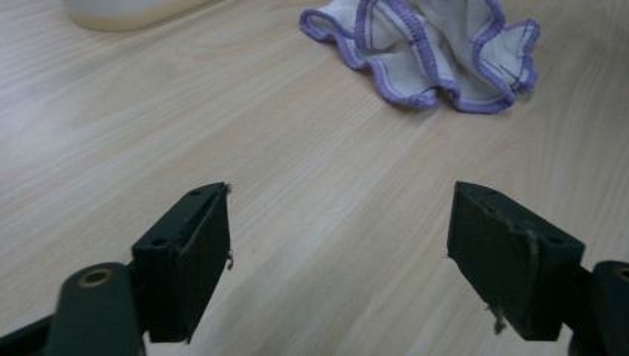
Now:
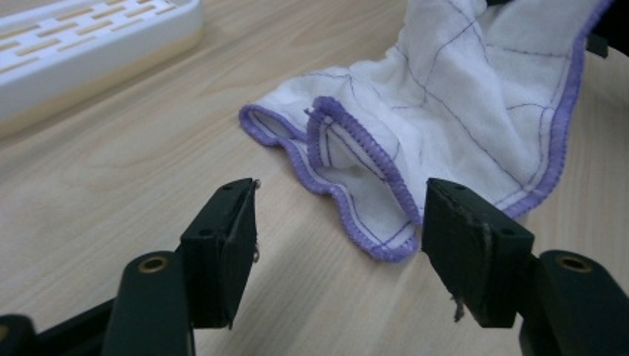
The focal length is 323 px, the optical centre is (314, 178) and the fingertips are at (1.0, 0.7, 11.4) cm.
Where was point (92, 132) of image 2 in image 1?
[194, 28]
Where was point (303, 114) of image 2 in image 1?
[349, 17]
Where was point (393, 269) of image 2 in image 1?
[418, 117]
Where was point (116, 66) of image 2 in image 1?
out of view
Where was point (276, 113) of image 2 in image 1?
[329, 15]
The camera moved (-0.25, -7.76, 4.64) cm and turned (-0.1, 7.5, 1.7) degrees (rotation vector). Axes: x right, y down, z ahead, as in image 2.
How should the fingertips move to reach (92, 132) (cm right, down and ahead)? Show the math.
Same point in image 1: (194, 28)
Lens distortion: small
Without the rotation = (194, 28) rotated by (0.1, -7.5, -1.7) degrees = (138, 23)
Parallax in y = 23 − 132 = -109 px
Pixels from centre = 23 − 178 = -155 px
Depth = (focal length × move down − pixels from centre × move ahead) / parallax = (323 × (-7.76) − (-155) × 4.64) / (-109) = (-2506.48 − (-719.2)) / (-109) = -1787.28 / (-109) = 16.4 cm
Right of the camera = (x − centre x) × depth / focal length = (92 − 314) × 16.4 / 323 = -11.3 cm
Down from the camera = (y − centre y) × depth / focal length = (132 − 178) × 16.4 / 323 = -2.3 cm
Offset = (right, down, depth) − fingertips = (-11.3, -2.3, 16.4) − (1.0, 0.7, 11.4) = (-12.3, -3.0, 5.0) cm
Between the fingers? no
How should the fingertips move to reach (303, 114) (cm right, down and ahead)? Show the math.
Same point in image 1: (349, 17)
Lens distortion: small
Without the rotation = (349, 17) rotated by (0.1, -7.5, -1.7) degrees = (302, 17)
Parallax in y = 17 − 114 = -97 px
Pixels from centre = 17 − 178 = -161 px
Depth = (focal length × move down − pixels from centre × move ahead) / parallax = (323 × (-7.76) − (-161) × 4.64) / (-97) = (-2506.48 − (-747.04)) / (-97) = -1759.44 / (-97) = 18.1 cm
Right of the camera = (x − centre x) × depth / focal length = (303 − 314) × 18.1 / 323 = -0.6 cm
Down from the camera = (y − centre y) × depth / focal length = (114 − 178) × 18.1 / 323 = -3.6 cm
Offset = (right, down, depth) − fingertips = (-0.6, -3.6, 18.1) − (1.0, 0.7, 11.4) = (-1.6, -4.3, 6.7) cm
Between the fingers? no
